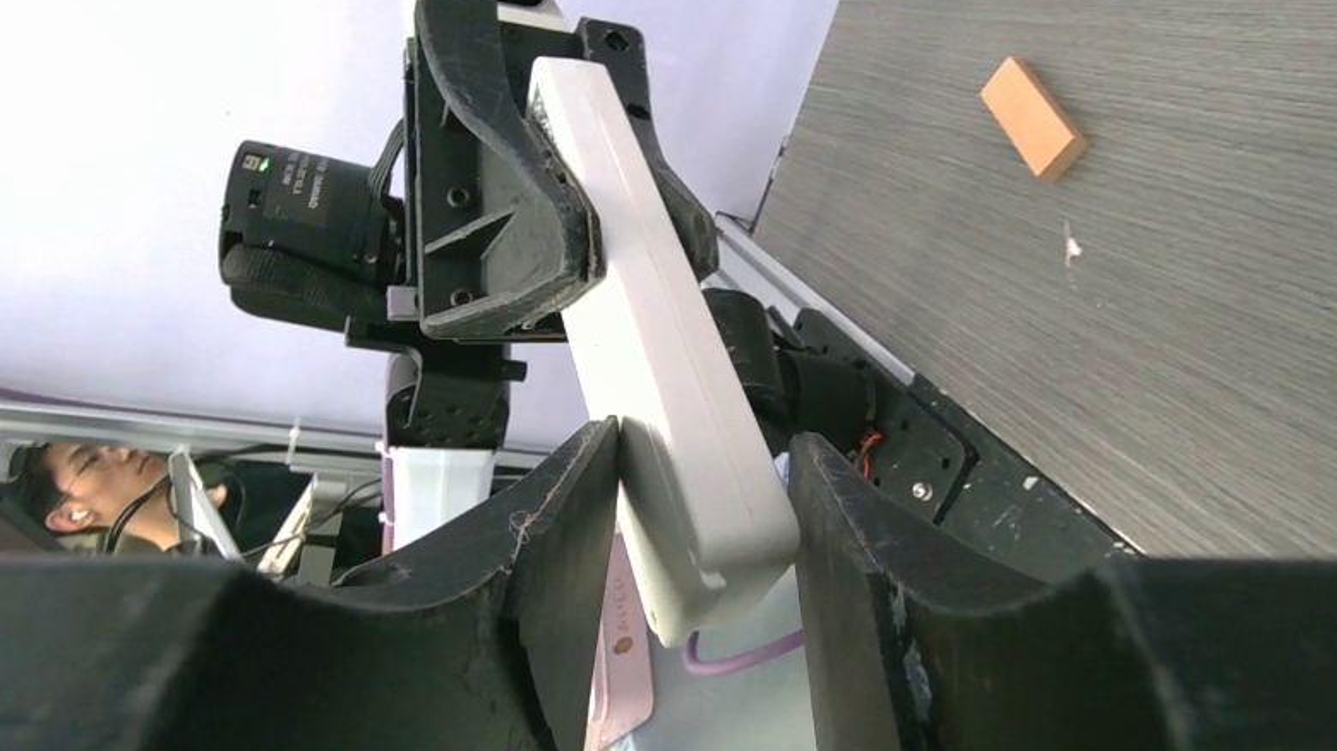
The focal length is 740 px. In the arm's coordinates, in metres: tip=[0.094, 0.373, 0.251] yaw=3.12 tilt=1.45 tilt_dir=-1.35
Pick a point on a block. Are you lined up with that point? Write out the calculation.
Block: pixel (1043, 132)
Going straight down, the gripper lands at: (1334, 544)
Offset right in the image: about -0.057 m
Offset up in the image: about 0.211 m
Image right, in the arm's axes = (cos(yaw), sin(yaw)) = (cos(3.12), sin(3.12)) = (-1.000, 0.022)
Image up, in the arm's axes = (-sin(yaw), cos(yaw)) = (-0.022, -1.000)
Move = offset right * image right + offset up * image up = -0.057 * (-1.000, 0.022) + 0.211 * (-0.022, -1.000) = (0.052, -0.212) m
Target = tip + move = (0.094, 0.373) + (0.052, -0.212) = (0.146, 0.161) m
Distance to move = sqrt(0.052^2 + (-0.212)^2) = 0.218 m
Lined up (within 0.02 m)? 0.218 >= 0.02, so no
